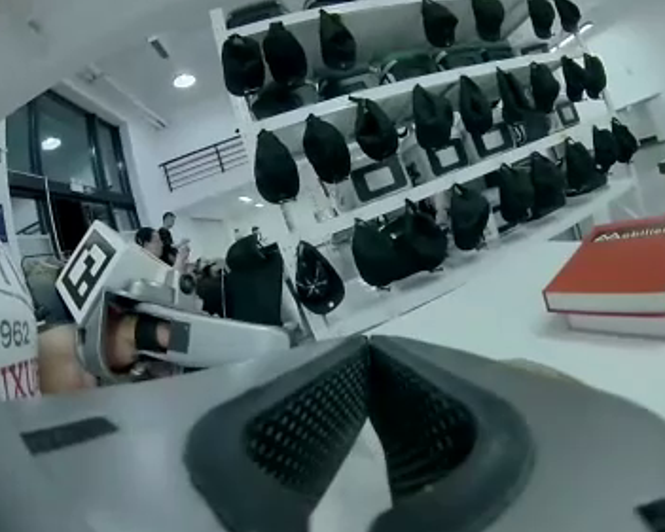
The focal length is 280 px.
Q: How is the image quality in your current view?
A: Somewhat blurry, with a cool tint and wide-angle distortion.
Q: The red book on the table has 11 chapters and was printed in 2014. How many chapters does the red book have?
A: The red book has 11 chapters.
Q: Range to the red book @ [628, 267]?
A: 260 mm.
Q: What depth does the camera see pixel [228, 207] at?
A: 6186 mm.
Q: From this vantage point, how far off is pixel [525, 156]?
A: 986 mm.
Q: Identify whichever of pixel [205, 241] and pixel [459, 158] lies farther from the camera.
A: Pixel [205, 241].
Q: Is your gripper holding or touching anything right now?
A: No, the gripper's jaws don't appear to be holding anything.
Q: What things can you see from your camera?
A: I can see shelves of dark caps or bags, a red book on a white table, a black-and-white square marker, some people, windows, a railing and ceiling lights.
